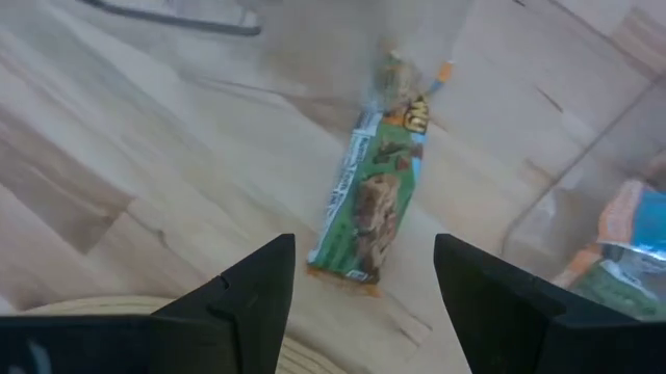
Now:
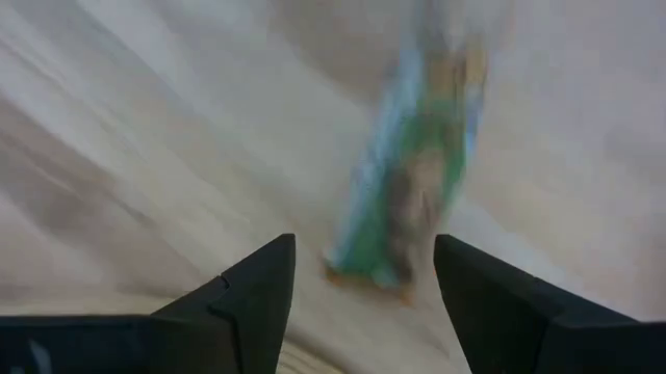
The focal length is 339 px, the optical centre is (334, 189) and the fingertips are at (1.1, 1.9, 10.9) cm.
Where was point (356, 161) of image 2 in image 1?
[331, 183]
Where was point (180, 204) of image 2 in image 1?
[187, 220]
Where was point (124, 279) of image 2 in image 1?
[140, 286]
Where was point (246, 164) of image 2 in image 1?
[242, 186]
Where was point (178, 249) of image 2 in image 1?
[186, 259]
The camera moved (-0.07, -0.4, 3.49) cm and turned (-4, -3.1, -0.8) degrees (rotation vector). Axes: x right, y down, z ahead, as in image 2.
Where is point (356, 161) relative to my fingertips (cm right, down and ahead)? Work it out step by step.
Match in image 1: (331, 183)
Lens distortion: small
Without the rotation = (331, 183) rotated by (4, 3.1, 0.8) degrees = (350, 159)
Shift in x = 350 - 356 = -6 px, too small to triangulate
Depth: about 13.7 cm
Right of the camera = (x - centre x) * depth / focal length = (356 - 334) * 13.7 / 339 = 0.9 cm
Down from the camera = (y - centre y) * depth / focal length = (161 - 189) * 13.7 / 339 = -1.1 cm
From the fingertips = (right, down, depth) - fingertips = (0.9, -1.1, 13.7) - (1.1, 1.9, 10.9) = (-0.2, -3.0, 2.8) cm
Between the fingers? no
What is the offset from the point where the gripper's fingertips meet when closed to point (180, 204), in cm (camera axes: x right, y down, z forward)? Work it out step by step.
Match in image 1: (187, 220)
Lens distortion: small
Without the rotation = (187, 220) rotated by (4, 3.1, 0.8) degrees = (209, 194)
Shift in x = 209 - 180 = 29 px
Pixels from centre = 209 - 334 = -125 px
Depth = (focal length * move right - pixels from centre * move ahead) / shift = (339 * (-0.07) - (-125) * 3.49) / 29 = (-23.73 - (-436.25)) / 29 = 412.52 / 29 = 14.2 cm
Right of the camera = (x - centre x) * depth / focal length = (180 - 334) * 14.2 / 339 = -6.5 cm
Down from the camera = (y - centre y) * depth / focal length = (204 - 189) * 14.2 / 339 = 0.6 cm
From the fingertips = (right, down, depth) - fingertips = (-6.5, 0.6, 14.2) - (1.1, 1.9, 10.9) = (-7.6, -1.3, 3.3) cm
Between the fingers? no
